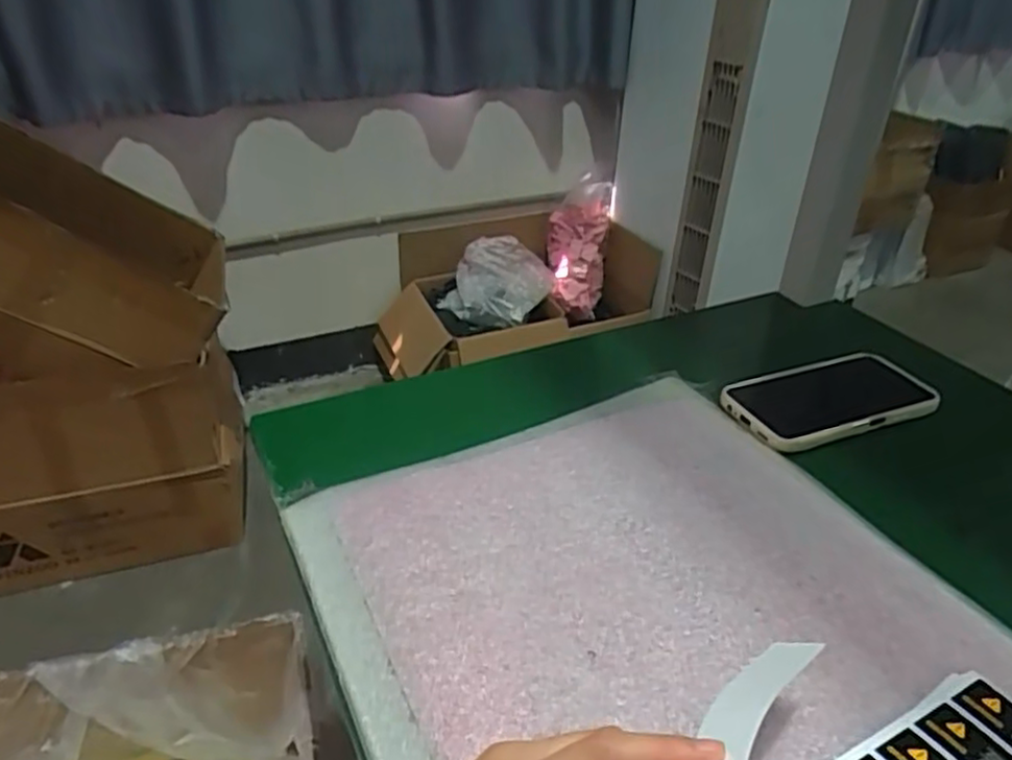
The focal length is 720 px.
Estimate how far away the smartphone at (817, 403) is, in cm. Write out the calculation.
Opposite edges: (739, 424), (920, 379)
Actual size parallel to the image plane ≈ 15.3 cm
Size in pixels = sqrt((920 - 739)^2 + (424 - 379)^2) = 187 px
Distance from the camera = focal length * actual size / size in pixels = 720 * 15.3 / 187 = 58.9 cm
